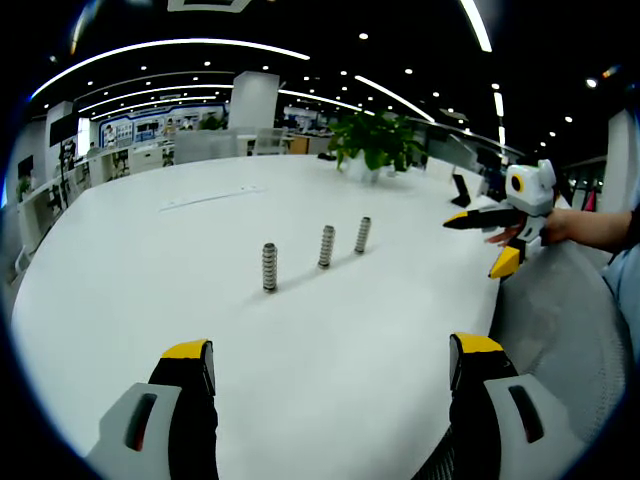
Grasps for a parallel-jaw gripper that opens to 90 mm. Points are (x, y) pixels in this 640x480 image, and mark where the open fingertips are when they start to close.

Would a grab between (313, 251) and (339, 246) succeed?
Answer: Yes

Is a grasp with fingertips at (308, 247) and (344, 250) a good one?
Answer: Yes

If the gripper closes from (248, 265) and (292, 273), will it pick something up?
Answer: Yes

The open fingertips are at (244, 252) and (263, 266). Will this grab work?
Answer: No

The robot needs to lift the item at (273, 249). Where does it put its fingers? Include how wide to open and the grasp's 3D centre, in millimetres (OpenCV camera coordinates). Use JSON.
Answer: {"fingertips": [[257, 268], [283, 270]], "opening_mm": 29, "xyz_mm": [-64, 30, 221]}

